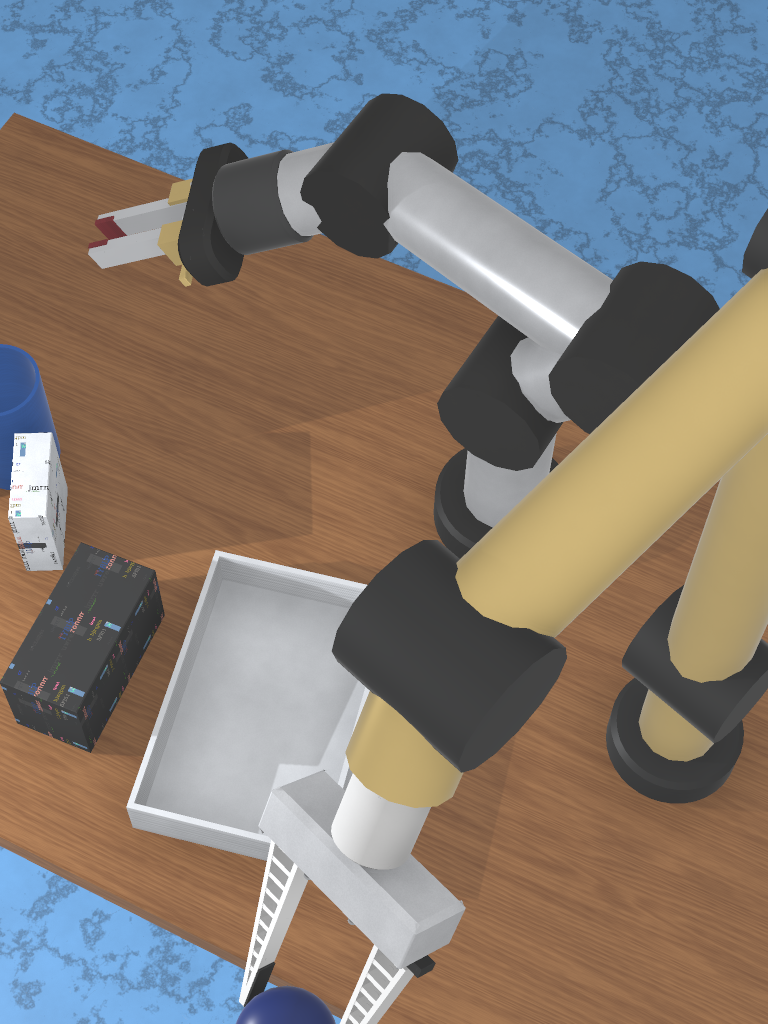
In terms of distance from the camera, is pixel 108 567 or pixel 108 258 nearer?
pixel 108 567

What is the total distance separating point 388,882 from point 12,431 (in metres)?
0.611

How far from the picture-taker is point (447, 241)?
3.922ft

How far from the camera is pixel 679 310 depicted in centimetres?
109.6

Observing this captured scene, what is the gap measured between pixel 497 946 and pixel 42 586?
448 mm

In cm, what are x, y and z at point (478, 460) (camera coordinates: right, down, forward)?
(7.0, -3.8, 127.8)

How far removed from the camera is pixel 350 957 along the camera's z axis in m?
1.202

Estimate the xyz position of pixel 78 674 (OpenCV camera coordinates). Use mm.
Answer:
(-218, 116, 1228)

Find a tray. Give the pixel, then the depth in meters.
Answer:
[249, 705], 1.295 meters

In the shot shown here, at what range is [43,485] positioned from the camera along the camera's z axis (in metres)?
1.297

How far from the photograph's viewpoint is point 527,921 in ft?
3.990

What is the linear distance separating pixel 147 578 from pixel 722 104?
1.547 meters

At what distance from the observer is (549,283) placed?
113.9cm

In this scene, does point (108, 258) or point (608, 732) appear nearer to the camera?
point (608, 732)

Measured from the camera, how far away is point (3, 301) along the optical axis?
4.884ft

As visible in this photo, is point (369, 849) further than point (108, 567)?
No

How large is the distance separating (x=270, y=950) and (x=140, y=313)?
707 mm

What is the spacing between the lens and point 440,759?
79.8cm
